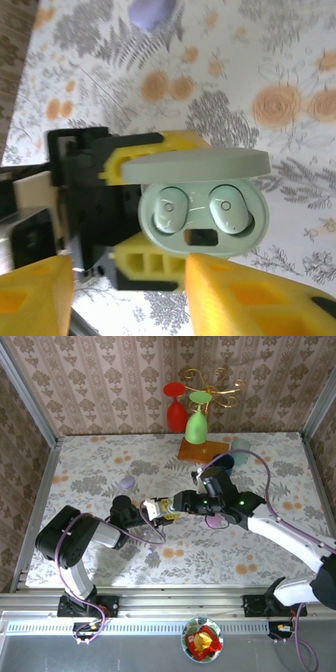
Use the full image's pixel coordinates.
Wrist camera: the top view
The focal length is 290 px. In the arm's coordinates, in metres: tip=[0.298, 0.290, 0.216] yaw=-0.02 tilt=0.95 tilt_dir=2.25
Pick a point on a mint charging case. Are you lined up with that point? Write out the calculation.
Mint charging case: pixel (205, 210)
Spot straight below the gripper: (289, 238)
Gap right in the image ≈ 0.003 m
Gap up in the image ≈ 0.020 m
Image right, in the arm's axes = (cos(yaw), sin(yaw)) = (cos(-0.02), sin(-0.02)) = (1.000, -0.020)
Image up, in the arm's axes = (-sin(yaw), cos(yaw)) = (0.020, 1.000)
Move = gap right × image right + gap up × image up = 0.003 × (1.000, -0.020) + 0.020 × (0.020, 1.000) = (0.003, 0.020) m
Target = tip + move = (0.298, 0.290) + (0.003, 0.020) = (0.301, 0.310) m
Distance to move = √(0.003² + 0.020²) = 0.02022 m
Lined up (within 0.02 m)? 0.02022 ≥ 0.02, so no
